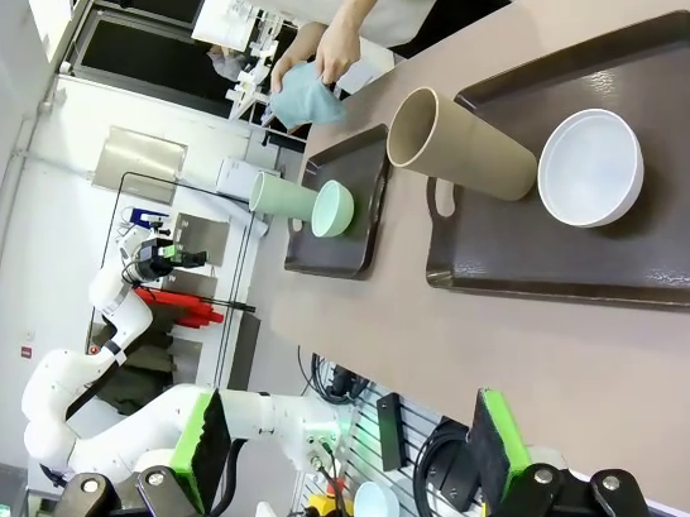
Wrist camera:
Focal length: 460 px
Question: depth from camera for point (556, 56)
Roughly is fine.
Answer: approximately 46 centimetres

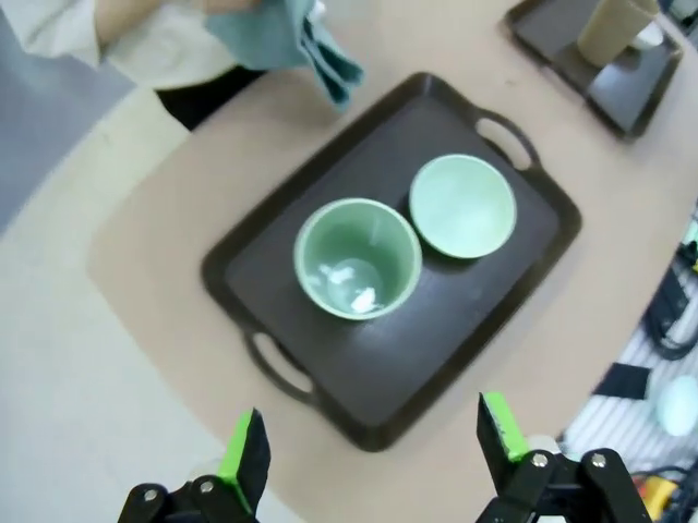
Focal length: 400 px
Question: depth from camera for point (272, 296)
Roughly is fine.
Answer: approximately 44 centimetres

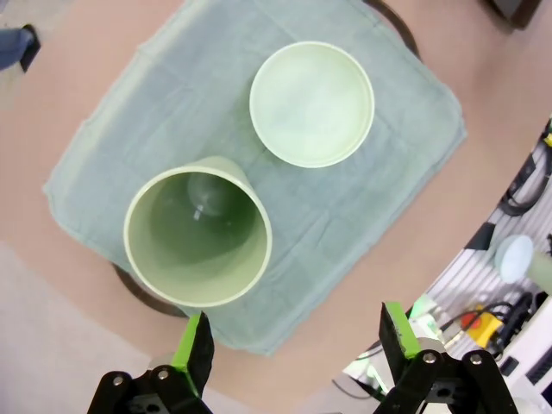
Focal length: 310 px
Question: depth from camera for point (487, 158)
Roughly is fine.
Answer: approximately 36 centimetres

